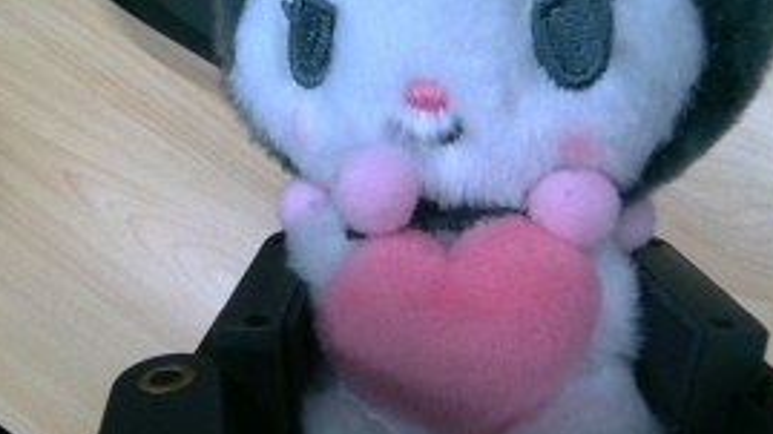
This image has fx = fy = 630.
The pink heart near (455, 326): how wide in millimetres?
The width across the pink heart near (455, 326) works out to 29 millimetres.
